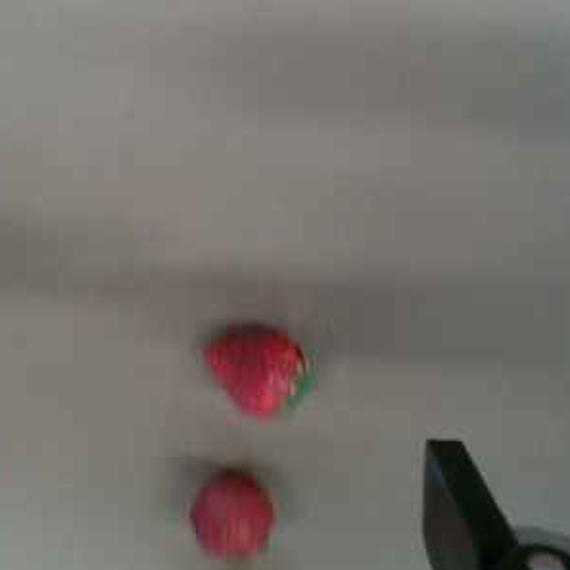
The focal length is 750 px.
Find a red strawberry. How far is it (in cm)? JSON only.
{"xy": [254, 361], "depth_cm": 26.3}
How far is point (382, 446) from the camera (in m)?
0.297
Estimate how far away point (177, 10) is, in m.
0.241
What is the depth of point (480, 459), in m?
0.300
